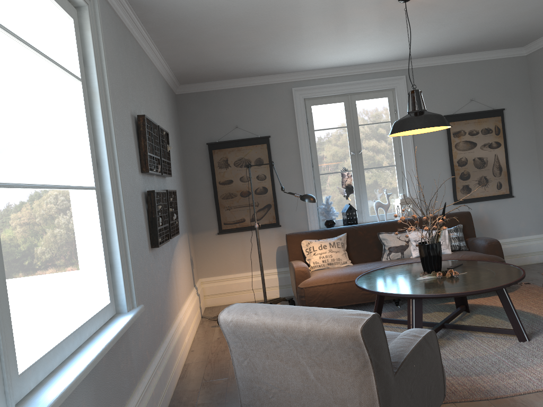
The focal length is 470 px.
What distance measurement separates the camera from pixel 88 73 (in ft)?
8.22

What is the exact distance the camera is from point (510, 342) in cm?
345

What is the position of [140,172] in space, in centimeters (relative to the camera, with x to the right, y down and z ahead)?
(-93, -20, 334)

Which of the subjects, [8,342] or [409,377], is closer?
[8,342]

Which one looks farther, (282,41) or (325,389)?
(282,41)

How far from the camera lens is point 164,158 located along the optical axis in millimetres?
4061

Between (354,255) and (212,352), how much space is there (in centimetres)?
198

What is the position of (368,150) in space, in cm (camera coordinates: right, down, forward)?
(123, -64, 596)

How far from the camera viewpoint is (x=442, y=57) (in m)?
5.87

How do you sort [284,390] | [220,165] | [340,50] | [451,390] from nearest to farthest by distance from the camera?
[284,390] → [451,390] → [340,50] → [220,165]

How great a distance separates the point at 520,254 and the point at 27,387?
5.99 meters

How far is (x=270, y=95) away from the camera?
5.84m

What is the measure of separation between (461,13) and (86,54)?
11.2 ft

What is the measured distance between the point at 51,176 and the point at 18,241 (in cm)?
297

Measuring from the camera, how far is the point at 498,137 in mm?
5949

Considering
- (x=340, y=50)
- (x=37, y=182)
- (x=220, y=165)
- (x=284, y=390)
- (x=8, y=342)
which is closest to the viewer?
(x=8, y=342)

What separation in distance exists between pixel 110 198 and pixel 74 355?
2.95ft

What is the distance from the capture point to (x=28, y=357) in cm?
193

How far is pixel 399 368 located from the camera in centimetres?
203

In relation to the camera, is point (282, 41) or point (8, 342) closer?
point (8, 342)

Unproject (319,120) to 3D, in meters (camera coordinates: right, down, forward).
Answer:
(0.60, -1.01, 5.92)

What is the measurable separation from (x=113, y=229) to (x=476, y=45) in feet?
16.0

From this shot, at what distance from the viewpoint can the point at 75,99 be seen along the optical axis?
2.50 metres
